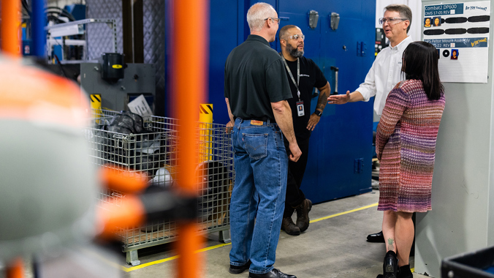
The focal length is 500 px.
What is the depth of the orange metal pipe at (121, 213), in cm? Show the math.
Edge pixels: (97, 215), (144, 215)
Physical size ≈ 9.0 cm
Size in pixels = 144 − 97 = 47 px
Depth = focal length × physical size / size in pixels = 500 × 9.0 / 47 = 95.7 cm
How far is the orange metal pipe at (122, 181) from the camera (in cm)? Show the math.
Edge pixels: (98, 175), (147, 185)
Physical size ≈ 11.6 cm
Size in pixels = √((147 − 98)² + (185 − 175)²) = 50 px
Depth = focal length × physical size / size in pixels = 500 × 11.6 / 50 = 116.0 cm
